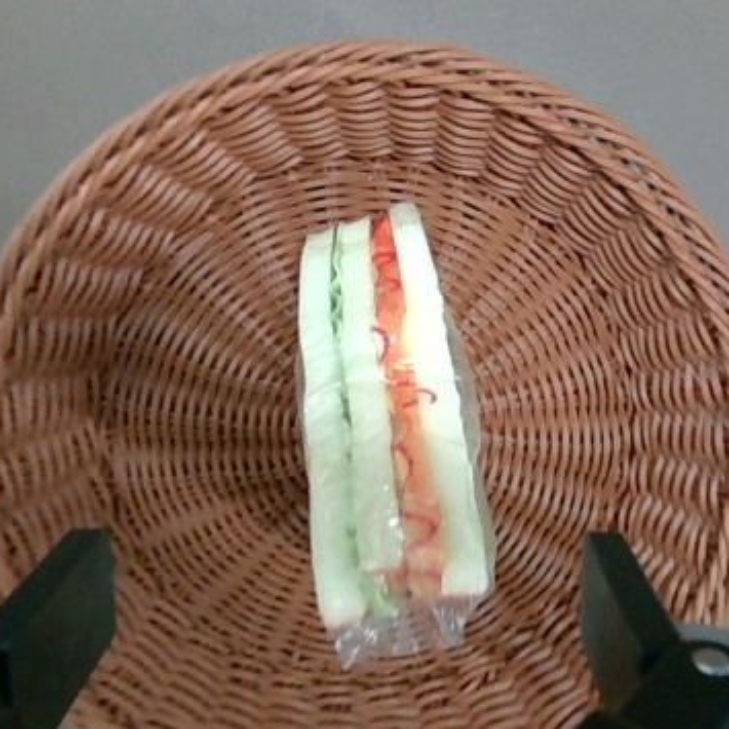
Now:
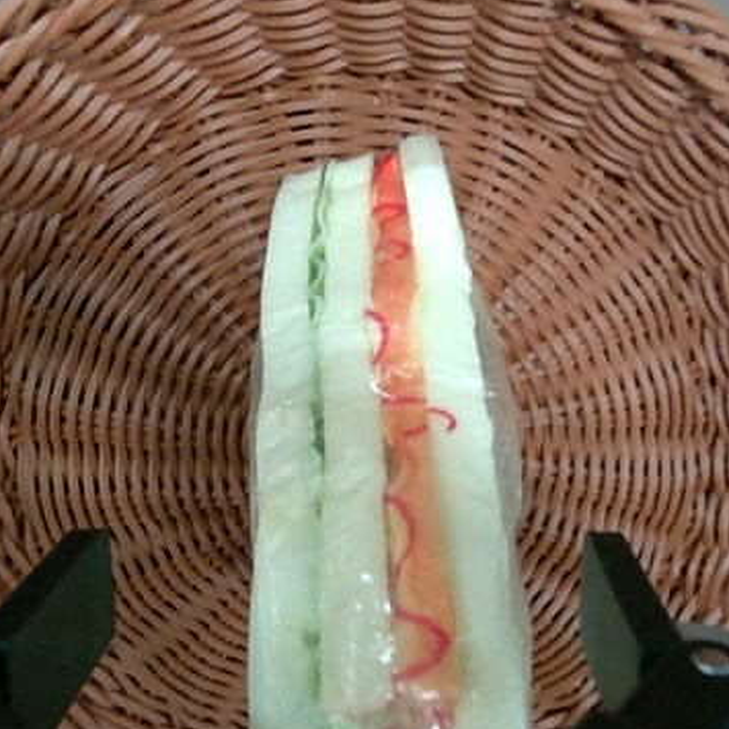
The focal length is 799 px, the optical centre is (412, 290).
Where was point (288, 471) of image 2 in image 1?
[328, 432]
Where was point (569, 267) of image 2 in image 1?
[516, 292]
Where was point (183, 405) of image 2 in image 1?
[237, 406]
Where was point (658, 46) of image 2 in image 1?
[564, 138]
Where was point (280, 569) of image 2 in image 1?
[328, 492]
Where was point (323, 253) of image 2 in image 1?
[339, 290]
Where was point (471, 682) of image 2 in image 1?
[451, 551]
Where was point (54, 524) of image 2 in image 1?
[142, 501]
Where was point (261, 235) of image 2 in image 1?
[292, 278]
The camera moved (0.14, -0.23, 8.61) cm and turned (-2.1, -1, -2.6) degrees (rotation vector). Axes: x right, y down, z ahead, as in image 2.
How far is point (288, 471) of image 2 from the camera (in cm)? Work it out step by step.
Match in image 1: (328, 432)
Lens distortion: small
With the camera's turn undone = (328, 432) rotated by (2.1, 1, 2.6) degrees = (337, 398)
Disparity in y = 398 - 471 = -73 px
Pixels from centre = 398 - 290 = 108 px
Depth = (focal length * move down - pixels from centre * move ahead) / disparity = (799 * (-0.23) - 108 * 8.61) / (-73) = (-183.77 - 929.88) / (-73) = -1113.65 / (-73) = 15.3 cm
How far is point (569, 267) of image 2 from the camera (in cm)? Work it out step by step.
Match in image 1: (516, 292)
Lens distortion: small
With the camera's turn undone = (516, 292) rotated by (2.1, 1, 2.6) degrees = (531, 268)
Disparity in x = 531 - 569 = -38 px
Pixels from centre = 531 - 412 = 119 px
Depth = (focal length * move right - pixels from centre * move ahead) / disparity = (799 * 0.14 - 119 * 8.61) / (-38) = (111.86 - 1024.59) / (-38) = -912.73 / (-38) = 24.0 cm
